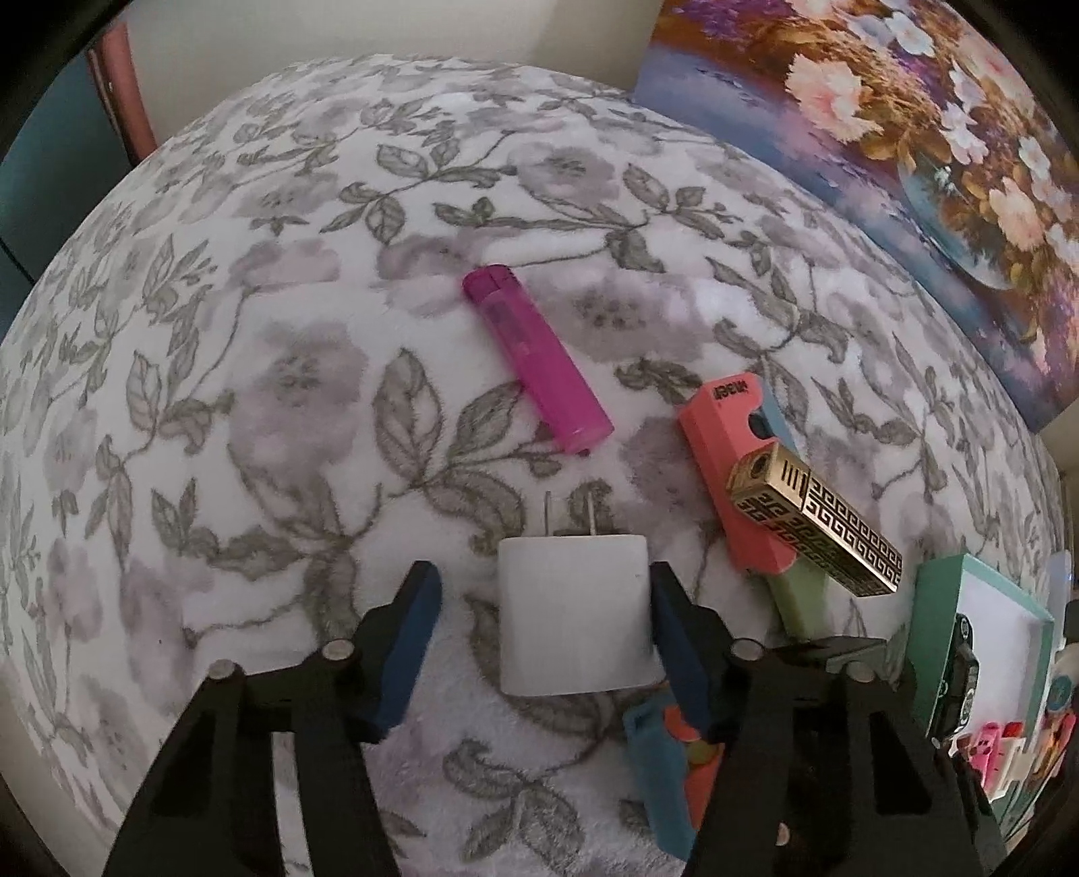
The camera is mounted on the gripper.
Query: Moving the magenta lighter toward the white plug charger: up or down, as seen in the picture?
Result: down
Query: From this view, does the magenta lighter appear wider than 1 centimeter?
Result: yes
